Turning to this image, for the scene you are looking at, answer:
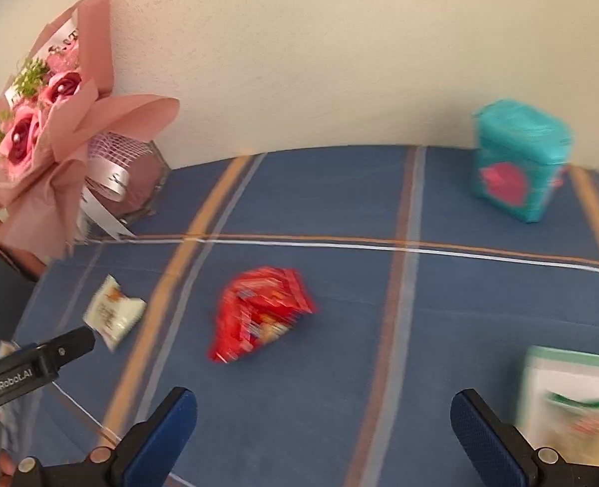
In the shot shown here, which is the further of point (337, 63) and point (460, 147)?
point (460, 147)

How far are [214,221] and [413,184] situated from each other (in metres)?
0.216

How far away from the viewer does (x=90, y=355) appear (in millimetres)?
276

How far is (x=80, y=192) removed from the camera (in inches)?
9.59

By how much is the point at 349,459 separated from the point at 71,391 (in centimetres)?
31.8

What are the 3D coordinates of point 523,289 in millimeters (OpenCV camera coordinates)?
(169, 27, 185)

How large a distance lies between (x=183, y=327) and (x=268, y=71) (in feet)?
0.940

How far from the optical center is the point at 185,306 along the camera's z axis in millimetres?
272

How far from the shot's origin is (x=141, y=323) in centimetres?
27.8

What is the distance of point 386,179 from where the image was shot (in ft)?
0.989

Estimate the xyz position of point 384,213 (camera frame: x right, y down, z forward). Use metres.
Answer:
(0.076, -0.029, 0.271)

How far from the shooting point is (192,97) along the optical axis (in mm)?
358

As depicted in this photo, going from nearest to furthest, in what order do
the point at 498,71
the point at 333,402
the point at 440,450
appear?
1. the point at 440,450
2. the point at 333,402
3. the point at 498,71

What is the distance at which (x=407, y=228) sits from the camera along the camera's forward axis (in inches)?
9.91

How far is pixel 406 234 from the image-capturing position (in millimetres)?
249

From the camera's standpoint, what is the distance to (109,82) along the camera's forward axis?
28.0 cm

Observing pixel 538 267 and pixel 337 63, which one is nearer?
pixel 538 267

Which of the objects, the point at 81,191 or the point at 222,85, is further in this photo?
the point at 222,85

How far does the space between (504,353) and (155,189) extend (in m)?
0.474

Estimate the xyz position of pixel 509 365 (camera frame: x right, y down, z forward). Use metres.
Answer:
(0.140, 0.076, 0.156)

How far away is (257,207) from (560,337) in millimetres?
307

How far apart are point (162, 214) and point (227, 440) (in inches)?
12.13

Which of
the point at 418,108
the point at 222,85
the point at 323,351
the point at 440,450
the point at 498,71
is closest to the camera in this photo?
the point at 440,450
